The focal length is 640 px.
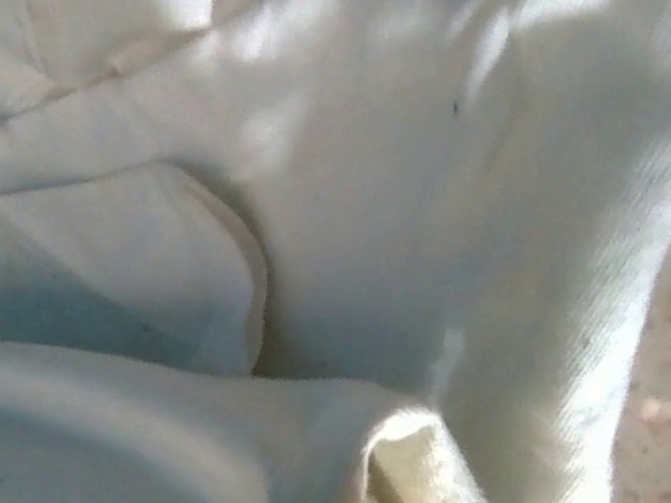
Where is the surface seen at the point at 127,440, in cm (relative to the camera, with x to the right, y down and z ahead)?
(-4.9, 4.5, 14.4)

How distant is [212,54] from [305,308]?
0.175 ft

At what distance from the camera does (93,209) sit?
6.48 inches

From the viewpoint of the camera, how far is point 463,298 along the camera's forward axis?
0.112 metres

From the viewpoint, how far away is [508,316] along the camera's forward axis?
10.7cm

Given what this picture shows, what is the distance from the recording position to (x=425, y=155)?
10.7 centimetres

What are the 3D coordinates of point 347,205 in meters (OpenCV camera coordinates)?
(0.002, -0.008, 0.120)

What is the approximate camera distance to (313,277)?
0.429 feet

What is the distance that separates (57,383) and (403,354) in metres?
0.095

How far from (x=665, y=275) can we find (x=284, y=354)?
79mm

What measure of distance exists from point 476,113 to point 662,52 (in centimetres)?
2.6

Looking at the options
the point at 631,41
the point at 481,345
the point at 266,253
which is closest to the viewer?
the point at 631,41

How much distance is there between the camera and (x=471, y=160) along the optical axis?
103mm

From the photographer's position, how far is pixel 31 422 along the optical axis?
0.165 metres

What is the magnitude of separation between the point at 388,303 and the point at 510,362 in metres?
0.025

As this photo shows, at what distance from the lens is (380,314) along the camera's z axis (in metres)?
0.124

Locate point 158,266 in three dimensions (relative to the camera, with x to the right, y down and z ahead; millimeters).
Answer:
(-44, 4, 157)

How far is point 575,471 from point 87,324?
0.467 ft

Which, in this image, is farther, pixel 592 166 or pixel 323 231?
pixel 323 231

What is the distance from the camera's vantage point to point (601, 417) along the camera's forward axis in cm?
10.6

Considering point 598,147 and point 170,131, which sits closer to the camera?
point 598,147

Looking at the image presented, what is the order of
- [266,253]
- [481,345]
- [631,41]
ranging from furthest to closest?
1. [266,253]
2. [481,345]
3. [631,41]

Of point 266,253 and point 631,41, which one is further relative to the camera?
point 266,253
